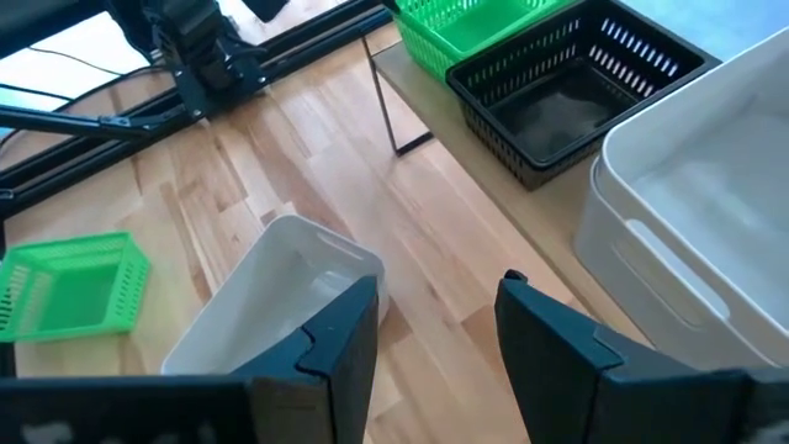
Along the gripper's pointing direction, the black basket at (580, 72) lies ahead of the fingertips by 12 in.
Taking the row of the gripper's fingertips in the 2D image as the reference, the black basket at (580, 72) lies above it.
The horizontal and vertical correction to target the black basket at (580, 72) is 6 in right and 2 in up.
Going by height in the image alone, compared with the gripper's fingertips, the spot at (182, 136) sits higher.
